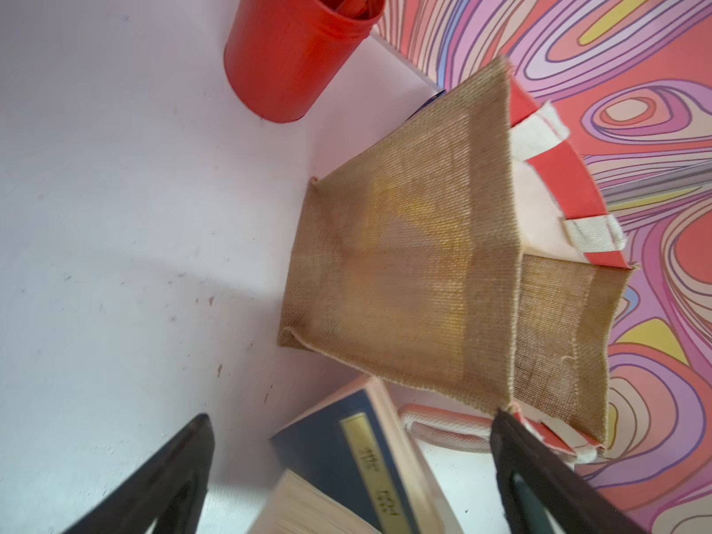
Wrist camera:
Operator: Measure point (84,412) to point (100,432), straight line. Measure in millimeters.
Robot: 19
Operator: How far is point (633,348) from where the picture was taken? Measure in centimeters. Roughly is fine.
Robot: 69
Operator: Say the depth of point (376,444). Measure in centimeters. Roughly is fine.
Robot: 20
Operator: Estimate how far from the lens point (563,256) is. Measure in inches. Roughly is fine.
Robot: 13
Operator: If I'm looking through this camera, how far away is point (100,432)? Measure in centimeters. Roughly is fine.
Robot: 24
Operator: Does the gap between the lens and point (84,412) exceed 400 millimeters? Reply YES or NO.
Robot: NO
